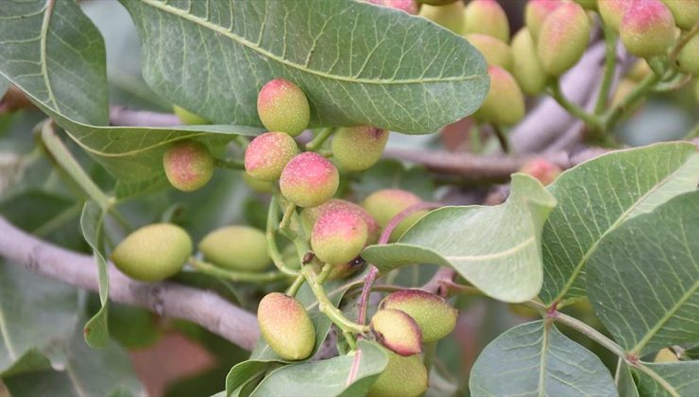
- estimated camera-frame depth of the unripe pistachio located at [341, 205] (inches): 16
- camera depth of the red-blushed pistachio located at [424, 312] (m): 0.37
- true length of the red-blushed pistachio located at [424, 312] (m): 0.02
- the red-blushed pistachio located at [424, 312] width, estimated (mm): 13
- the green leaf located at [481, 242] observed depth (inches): 14
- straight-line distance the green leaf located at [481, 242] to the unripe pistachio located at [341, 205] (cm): 6
